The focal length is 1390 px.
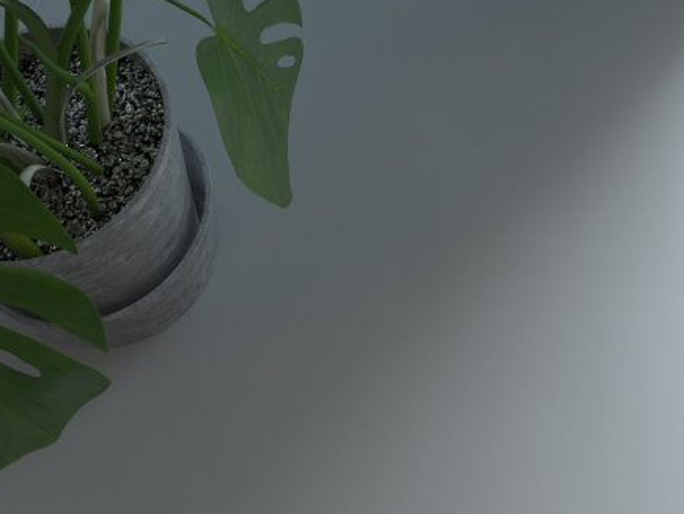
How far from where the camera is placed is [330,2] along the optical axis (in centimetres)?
186

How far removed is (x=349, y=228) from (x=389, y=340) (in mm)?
158

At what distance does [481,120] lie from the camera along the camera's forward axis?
5.69 feet

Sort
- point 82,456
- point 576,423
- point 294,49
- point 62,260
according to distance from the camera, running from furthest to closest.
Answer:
point 82,456, point 576,423, point 62,260, point 294,49

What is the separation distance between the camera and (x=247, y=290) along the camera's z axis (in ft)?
5.56

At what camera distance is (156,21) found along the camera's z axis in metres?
1.91

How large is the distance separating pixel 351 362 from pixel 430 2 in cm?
52

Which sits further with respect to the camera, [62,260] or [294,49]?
[62,260]

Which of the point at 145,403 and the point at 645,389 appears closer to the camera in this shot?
the point at 645,389

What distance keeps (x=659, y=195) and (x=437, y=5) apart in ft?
1.34

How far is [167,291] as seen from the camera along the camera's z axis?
5.25 feet

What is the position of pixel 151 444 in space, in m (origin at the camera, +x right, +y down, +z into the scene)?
(-0.22, 0.21, 1.63)

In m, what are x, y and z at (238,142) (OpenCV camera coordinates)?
(-0.08, -0.09, 1.09)

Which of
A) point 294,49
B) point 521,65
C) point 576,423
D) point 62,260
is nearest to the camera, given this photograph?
point 294,49

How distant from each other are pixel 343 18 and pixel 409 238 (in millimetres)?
349

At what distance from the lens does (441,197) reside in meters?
1.70

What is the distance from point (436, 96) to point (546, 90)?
141mm

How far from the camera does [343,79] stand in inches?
71.0

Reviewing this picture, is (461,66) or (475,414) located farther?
(461,66)

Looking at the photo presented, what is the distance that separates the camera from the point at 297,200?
174cm

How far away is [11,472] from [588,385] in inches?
26.4

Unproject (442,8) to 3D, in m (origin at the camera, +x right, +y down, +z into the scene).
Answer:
(0.13, -0.33, 1.82)

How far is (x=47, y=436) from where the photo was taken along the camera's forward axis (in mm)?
950
